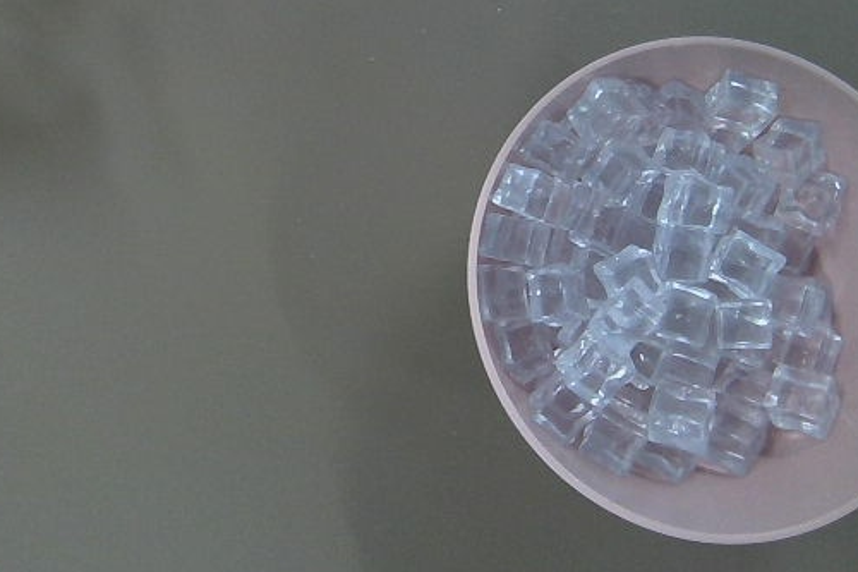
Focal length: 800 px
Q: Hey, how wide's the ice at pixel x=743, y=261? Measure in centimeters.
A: 2.9 cm
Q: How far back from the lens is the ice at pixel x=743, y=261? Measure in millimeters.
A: 354 mm
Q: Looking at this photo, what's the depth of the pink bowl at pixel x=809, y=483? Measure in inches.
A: 12.9 in
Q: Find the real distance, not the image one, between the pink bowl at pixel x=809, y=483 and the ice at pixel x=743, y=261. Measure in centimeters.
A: 9.4 cm
